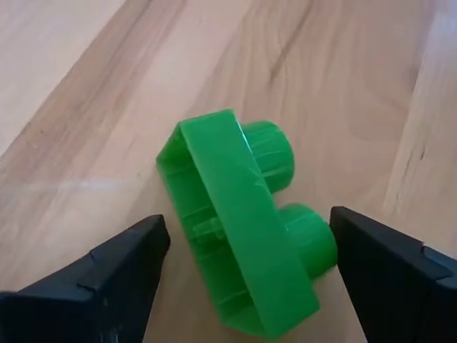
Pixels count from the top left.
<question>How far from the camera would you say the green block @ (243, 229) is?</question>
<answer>Maybe 7.5 centimetres.</answer>
